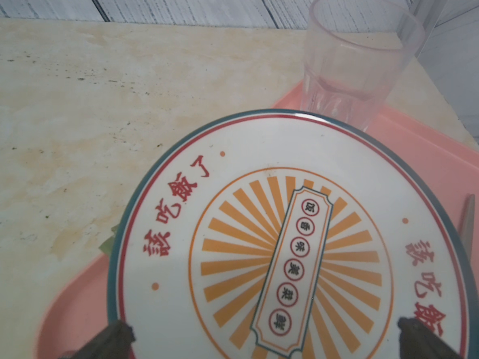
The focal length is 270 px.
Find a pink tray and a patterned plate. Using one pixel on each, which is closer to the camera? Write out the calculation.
Pink tray: pixel (456, 171), depth ≈ 24.3 cm
Patterned plate: pixel (286, 238), depth ≈ 17.4 cm
Compare the depths: 17.4 < 24.3
Closer to the camera: patterned plate
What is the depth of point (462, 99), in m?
0.354
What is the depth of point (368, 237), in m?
0.180
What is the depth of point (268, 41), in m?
0.354
